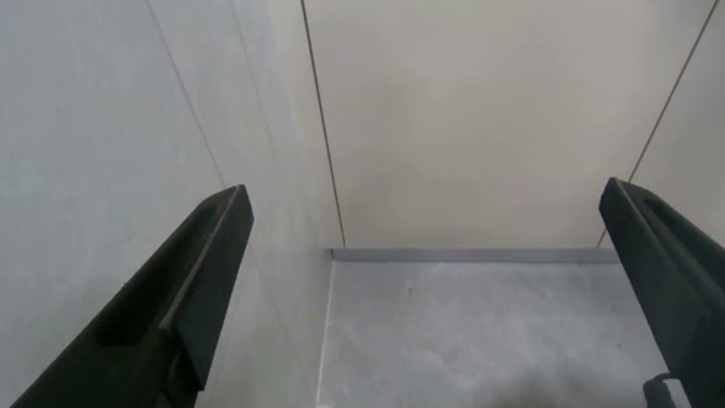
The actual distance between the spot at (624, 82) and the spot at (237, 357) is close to 47.0 cm.
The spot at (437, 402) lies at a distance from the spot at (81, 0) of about 64.1 cm.
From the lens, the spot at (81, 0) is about 19.8 cm away.
